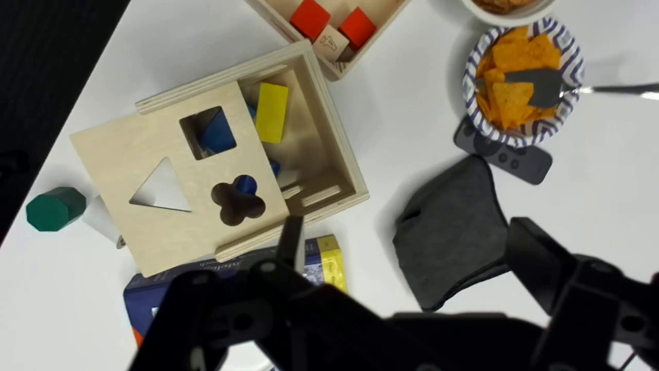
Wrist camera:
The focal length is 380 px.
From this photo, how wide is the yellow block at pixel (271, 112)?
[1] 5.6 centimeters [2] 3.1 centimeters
[2]

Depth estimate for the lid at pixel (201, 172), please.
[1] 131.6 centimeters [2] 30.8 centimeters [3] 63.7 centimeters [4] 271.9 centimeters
[2]

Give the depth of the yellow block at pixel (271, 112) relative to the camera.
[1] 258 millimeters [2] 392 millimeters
[2]

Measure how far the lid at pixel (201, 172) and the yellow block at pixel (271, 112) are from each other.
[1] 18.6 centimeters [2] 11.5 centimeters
[2]

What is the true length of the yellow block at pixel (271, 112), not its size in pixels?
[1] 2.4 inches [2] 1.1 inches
[1]

